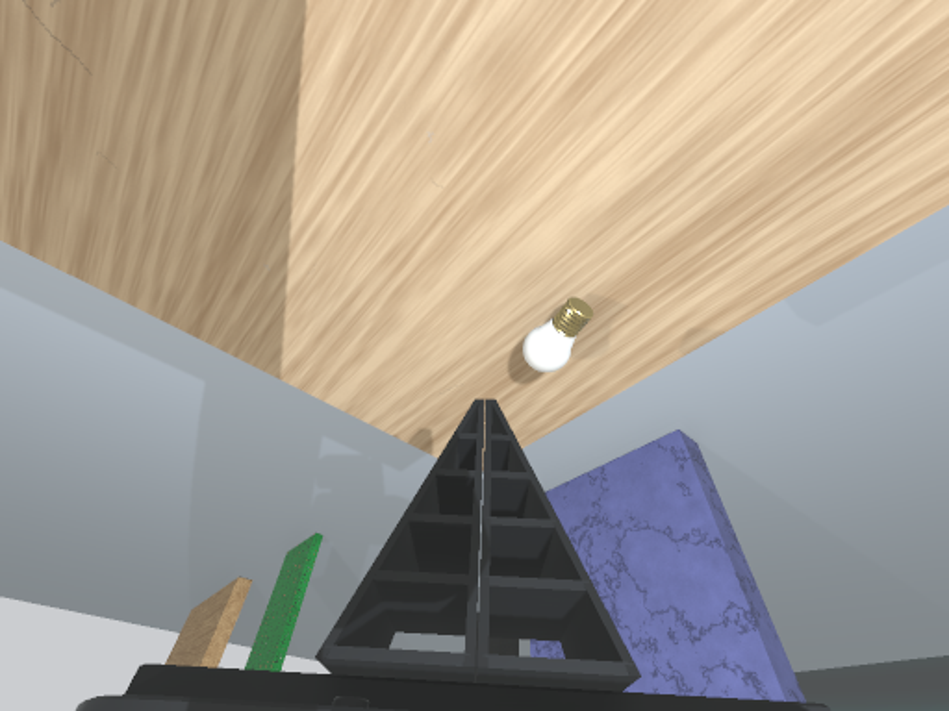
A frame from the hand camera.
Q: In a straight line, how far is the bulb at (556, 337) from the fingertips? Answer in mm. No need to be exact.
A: ~58mm
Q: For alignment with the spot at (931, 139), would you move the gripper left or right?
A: Right
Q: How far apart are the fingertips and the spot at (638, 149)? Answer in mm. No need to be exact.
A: ~96mm
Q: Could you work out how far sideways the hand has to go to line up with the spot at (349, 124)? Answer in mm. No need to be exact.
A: Left: 45mm
